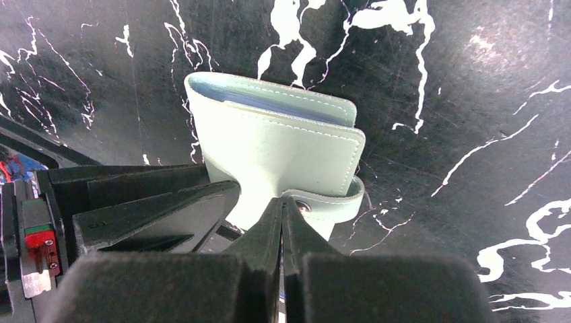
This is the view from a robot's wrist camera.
Along the direction of approach, how far does the wallet lie ahead of the tips? Report lengths in centimetres. 0.7 cm.
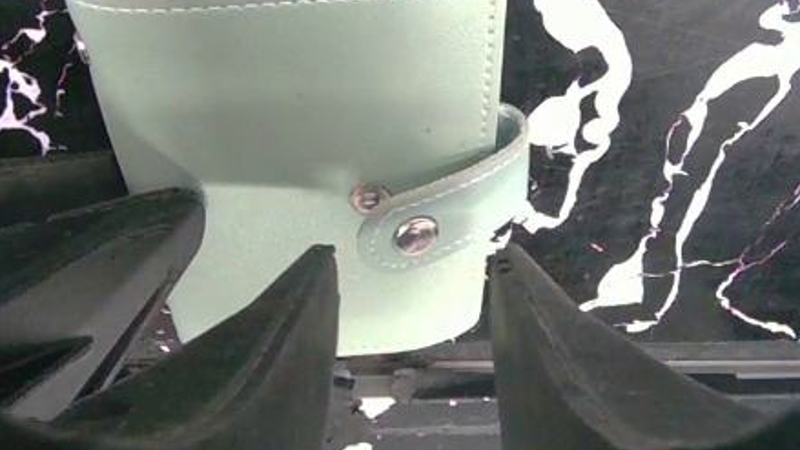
Along the direction of approach, how far does the wallet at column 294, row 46 lie ahead of the tips? Report lengths in centimetres. 2.6 cm.
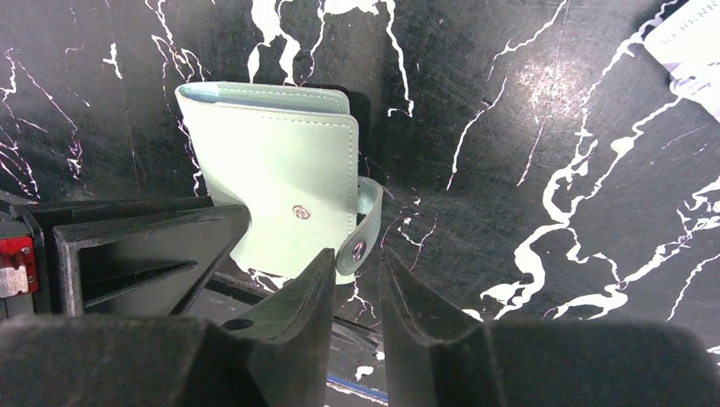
Along the direction of approach, how far does the white card lie ahead of the tips? Report lengths in centimetres. 2.2 cm.
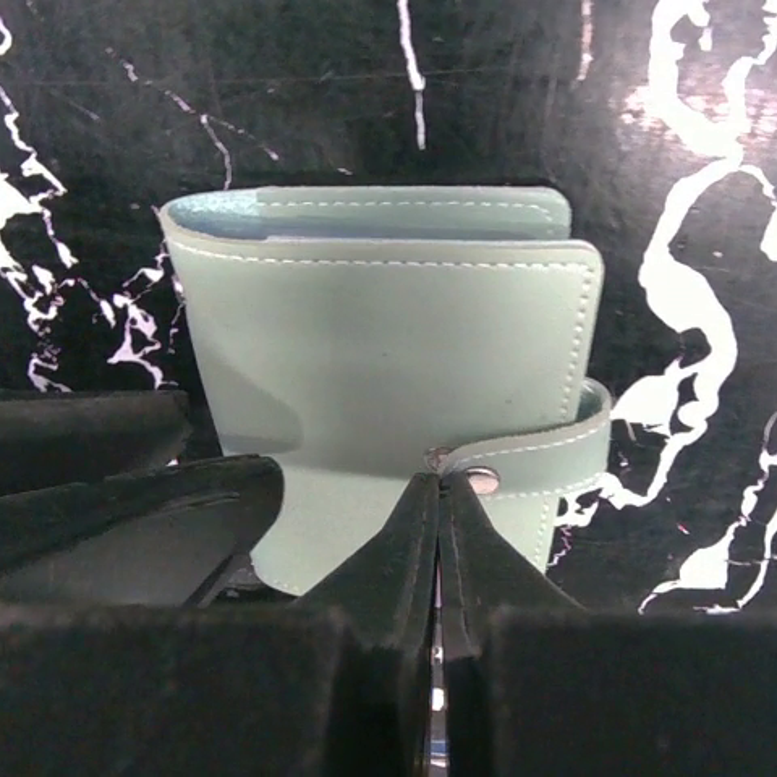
Along the direction of approach, how far does the green wallet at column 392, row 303 lie ahead of the tips? Report lengths in centimetres. 1.3 cm.
